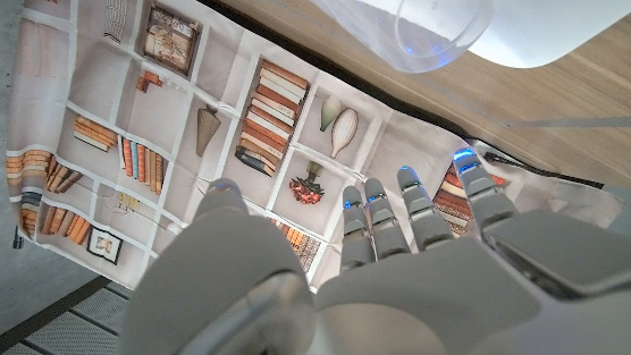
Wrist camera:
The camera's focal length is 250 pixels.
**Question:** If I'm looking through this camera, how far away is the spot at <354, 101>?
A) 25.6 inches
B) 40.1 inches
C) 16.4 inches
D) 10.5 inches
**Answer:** A

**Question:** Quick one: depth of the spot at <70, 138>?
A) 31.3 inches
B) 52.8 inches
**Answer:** A

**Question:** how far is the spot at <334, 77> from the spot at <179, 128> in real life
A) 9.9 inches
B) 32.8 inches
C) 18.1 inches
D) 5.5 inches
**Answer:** C

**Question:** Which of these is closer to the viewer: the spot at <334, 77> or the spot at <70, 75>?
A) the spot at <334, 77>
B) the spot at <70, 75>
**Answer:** A

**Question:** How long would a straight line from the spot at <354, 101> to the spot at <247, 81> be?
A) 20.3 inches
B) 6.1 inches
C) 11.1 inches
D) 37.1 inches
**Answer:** C

